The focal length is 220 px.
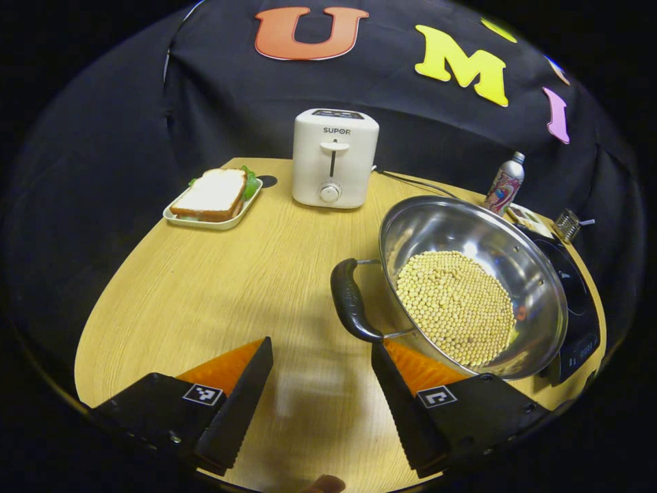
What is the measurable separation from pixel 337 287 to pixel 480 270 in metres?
0.232

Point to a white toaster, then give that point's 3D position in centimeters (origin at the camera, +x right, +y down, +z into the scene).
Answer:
(335, 157), at (0.8, -13.4, 27.1)

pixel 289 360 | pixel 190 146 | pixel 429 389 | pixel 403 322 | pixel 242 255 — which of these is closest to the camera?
pixel 429 389

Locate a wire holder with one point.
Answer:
[567, 223]

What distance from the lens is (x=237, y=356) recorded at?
0.361 feet

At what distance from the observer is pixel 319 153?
0.883 feet

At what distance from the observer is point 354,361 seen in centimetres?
16.8

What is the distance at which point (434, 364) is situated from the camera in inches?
3.83

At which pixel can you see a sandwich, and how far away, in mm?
(211, 193), 285 mm

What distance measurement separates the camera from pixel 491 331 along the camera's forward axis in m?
0.185

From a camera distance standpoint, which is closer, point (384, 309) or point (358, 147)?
point (384, 309)

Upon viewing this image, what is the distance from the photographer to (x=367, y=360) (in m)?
0.169

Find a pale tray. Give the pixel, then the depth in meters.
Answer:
[213, 226], 0.270 meters

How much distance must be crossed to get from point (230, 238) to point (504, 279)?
0.389 meters

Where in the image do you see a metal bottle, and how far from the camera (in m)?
[505, 183], 0.334 m

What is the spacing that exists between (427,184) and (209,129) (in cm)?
59.8

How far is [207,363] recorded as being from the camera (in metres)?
0.096

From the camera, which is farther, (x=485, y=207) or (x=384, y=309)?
(x=485, y=207)

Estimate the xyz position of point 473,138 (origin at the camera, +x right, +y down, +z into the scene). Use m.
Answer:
(0.431, -0.370, 0.474)

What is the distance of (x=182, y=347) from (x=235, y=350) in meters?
0.090

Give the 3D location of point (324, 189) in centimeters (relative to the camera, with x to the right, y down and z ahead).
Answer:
(-0.5, -9.1, 29.7)

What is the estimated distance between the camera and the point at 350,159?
10.80 inches

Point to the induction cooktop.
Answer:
(584, 322)
